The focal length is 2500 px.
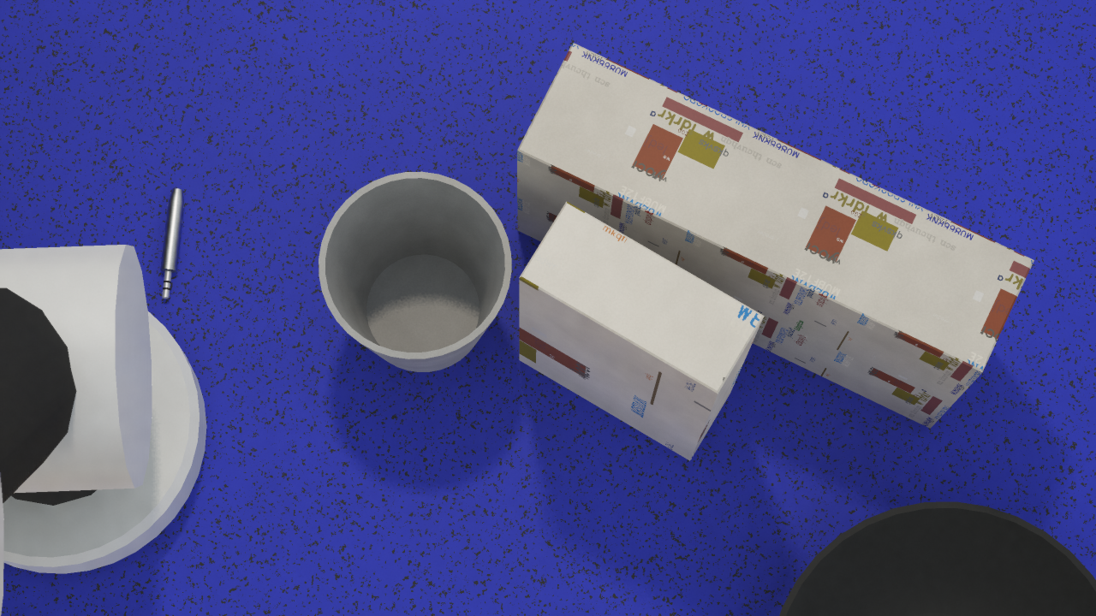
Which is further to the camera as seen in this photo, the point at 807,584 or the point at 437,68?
the point at 437,68

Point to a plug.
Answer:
(172, 238)

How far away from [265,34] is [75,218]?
0.13 metres

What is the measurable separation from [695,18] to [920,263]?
0.755 feet

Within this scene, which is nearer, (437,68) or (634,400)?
(634,400)

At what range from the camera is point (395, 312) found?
3.981 feet

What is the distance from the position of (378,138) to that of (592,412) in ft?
0.57

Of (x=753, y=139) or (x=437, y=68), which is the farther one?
(x=437, y=68)

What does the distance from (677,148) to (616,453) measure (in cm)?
18.1

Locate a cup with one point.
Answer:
[415, 269]

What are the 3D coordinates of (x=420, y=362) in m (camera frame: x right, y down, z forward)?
(-0.058, 0.025, 1.138)

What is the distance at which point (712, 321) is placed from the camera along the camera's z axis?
103.8 centimetres

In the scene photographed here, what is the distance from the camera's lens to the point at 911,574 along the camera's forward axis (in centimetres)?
118.1

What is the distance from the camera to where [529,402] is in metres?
1.21

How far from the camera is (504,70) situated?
124.5 cm

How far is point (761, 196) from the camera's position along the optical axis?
42.75 inches

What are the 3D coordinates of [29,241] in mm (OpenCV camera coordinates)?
(-254, -32, 1223)

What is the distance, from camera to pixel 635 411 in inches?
45.92

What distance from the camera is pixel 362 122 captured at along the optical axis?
1.24 m
